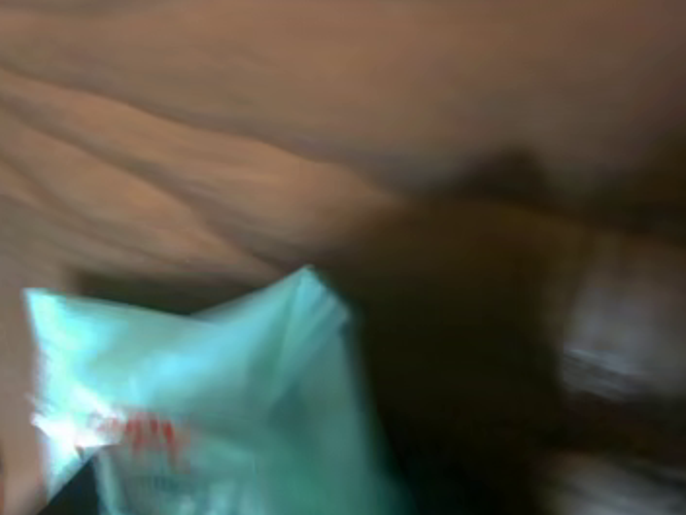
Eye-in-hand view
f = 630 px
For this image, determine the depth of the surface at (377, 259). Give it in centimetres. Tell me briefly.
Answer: About 9.3 centimetres from the camera.
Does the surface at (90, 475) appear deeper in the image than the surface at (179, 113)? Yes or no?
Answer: no
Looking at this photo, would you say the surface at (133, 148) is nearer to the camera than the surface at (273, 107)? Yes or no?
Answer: no
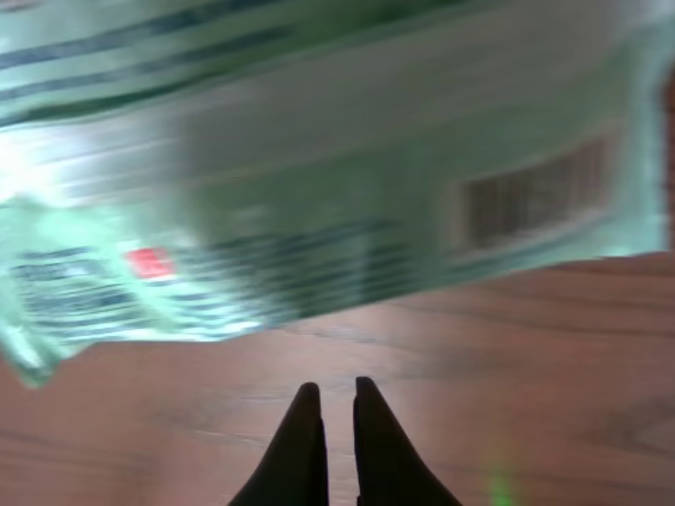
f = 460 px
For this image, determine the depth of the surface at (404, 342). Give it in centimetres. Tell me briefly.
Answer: About 12.2 centimetres from the camera.
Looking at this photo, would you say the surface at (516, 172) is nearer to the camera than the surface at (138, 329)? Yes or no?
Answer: yes
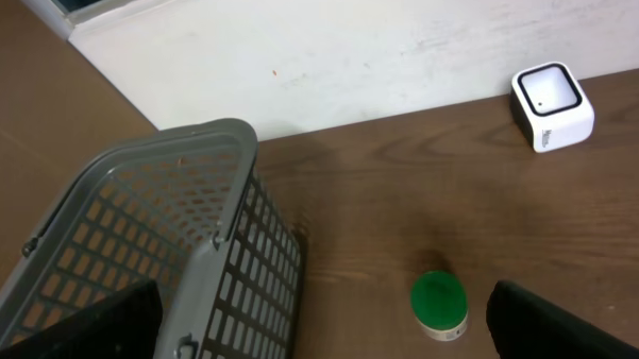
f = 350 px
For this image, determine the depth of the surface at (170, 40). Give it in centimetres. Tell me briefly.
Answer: About 63.7 centimetres from the camera.
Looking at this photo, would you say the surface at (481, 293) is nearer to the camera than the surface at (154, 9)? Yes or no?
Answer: yes
